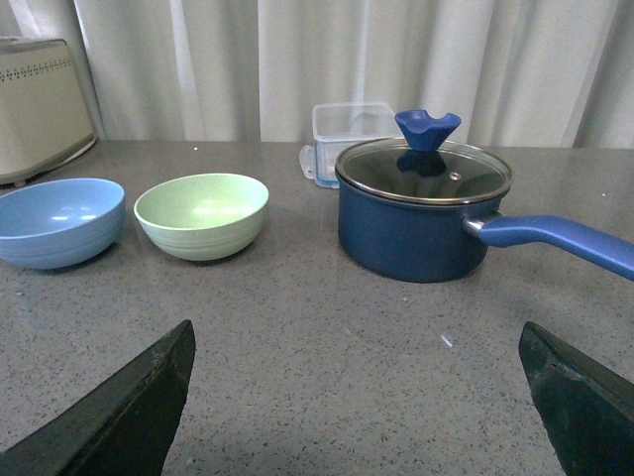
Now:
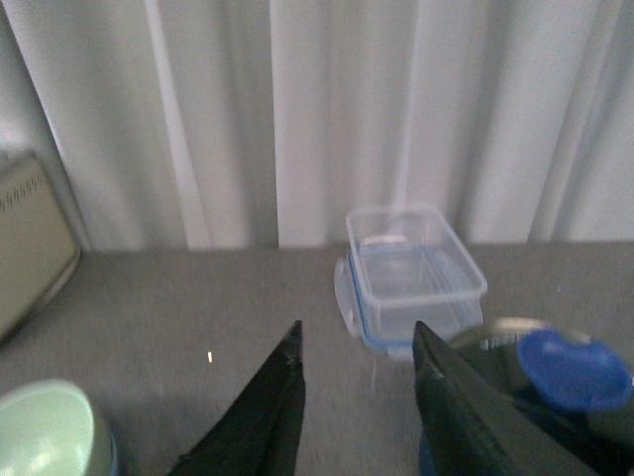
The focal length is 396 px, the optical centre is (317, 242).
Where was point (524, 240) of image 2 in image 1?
[463, 142]
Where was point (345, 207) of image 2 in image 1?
[314, 106]
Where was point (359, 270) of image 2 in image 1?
[315, 130]
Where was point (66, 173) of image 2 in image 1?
[89, 63]
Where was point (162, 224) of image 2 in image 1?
[165, 117]
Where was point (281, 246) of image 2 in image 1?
[262, 140]
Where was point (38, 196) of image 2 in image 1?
[66, 75]
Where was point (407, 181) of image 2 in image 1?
[365, 83]
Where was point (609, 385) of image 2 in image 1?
[445, 124]
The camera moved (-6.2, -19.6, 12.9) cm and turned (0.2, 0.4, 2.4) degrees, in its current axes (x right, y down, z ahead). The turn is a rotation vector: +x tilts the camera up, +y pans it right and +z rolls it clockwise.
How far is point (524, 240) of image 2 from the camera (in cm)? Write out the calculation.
In image 1: (463, 142)
Lens distortion: small
Without the rotation = (463, 142) rotated by (-0.2, -0.4, -2.4) degrees = (455, 138)
Parallax in y = 138 − 240 = -102 px
Pixels from centre = 138 − 242 = -104 px
Depth = (focal length × move down − pixels from centre × move ahead) / parallax = (396 × (-19.6) − (-104) × 12.9) / (-102) = (-7761.6 − (-1341.6)) / (-102) = -6420 / (-102) = 62.9 cm
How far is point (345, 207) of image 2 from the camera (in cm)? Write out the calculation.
In image 1: (314, 106)
Lens distortion: small
Without the rotation = (314, 106) rotated by (-0.2, -0.4, -2.4) degrees = (306, 108)
Parallax in y = 108 − 207 = -99 px
Pixels from centre = 108 − 242 = -134 px
Depth = (focal length × move down − pixels from centre × move ahead) / parallax = (396 × (-19.6) − (-134) × 12.9) / (-99) = (-7761.6 − (-1728.6)) / (-99) = -6033 / (-99) = 60.9 cm
